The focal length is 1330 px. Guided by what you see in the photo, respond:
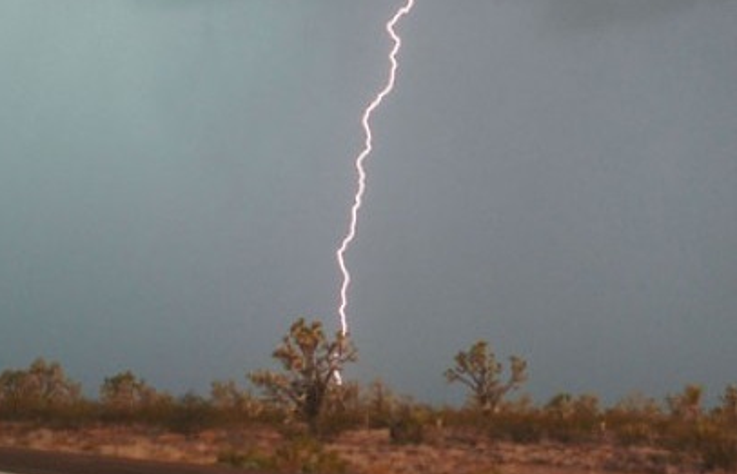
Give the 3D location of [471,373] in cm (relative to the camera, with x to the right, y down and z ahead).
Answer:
(480, 638, 6270)

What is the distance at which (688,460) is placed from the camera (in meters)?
35.6

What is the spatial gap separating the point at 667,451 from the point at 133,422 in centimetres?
2384

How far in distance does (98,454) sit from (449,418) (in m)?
20.6

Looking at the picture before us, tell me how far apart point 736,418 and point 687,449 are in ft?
48.8

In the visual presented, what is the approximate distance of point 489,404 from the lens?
61.4 m

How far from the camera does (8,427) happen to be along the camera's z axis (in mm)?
52645

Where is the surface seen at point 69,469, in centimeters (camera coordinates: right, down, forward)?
(-549, 427, 2459)

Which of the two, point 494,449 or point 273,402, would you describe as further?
point 273,402

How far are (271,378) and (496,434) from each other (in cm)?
1000

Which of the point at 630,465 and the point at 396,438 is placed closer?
the point at 630,465

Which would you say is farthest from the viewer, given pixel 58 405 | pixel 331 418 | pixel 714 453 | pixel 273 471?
pixel 58 405

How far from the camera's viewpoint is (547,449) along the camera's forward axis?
136ft

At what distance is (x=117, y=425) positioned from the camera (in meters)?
52.5

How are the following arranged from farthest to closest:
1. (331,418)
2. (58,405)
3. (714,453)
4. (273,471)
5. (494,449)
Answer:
(58,405) → (331,418) → (494,449) → (714,453) → (273,471)

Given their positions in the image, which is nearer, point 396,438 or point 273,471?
point 273,471

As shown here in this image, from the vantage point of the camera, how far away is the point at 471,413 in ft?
171

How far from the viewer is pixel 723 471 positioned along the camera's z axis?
33.2 m

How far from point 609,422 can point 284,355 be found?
499 inches

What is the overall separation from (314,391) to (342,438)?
21.6 feet

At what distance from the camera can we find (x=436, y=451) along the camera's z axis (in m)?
40.2

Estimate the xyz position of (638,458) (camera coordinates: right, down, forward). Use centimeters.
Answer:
(743, 610, 3705)

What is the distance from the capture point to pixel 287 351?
171 ft
